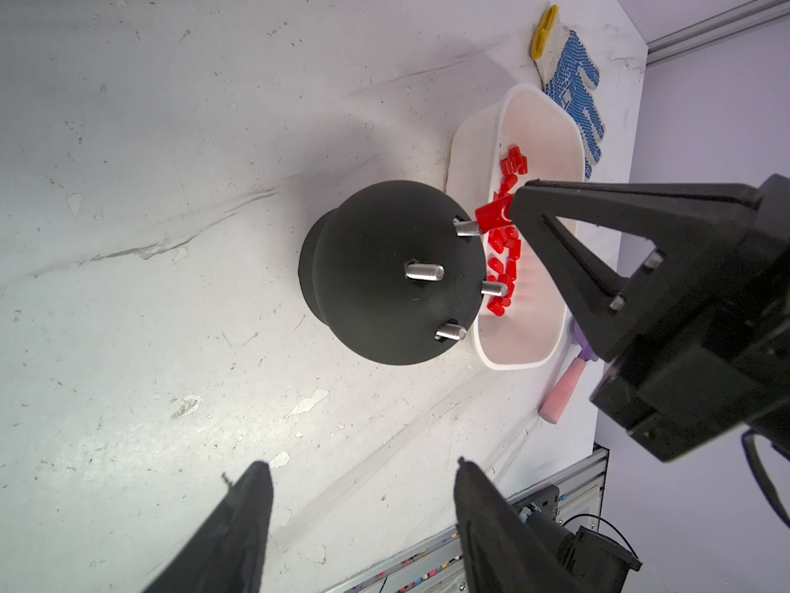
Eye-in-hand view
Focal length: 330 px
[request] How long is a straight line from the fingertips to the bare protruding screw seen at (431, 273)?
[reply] Around 4.0 inches, I'd say.
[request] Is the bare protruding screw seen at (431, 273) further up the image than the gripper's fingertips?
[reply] Yes.
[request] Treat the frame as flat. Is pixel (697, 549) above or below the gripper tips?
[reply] Pixel (697, 549) appears below the gripper tips in the frame.
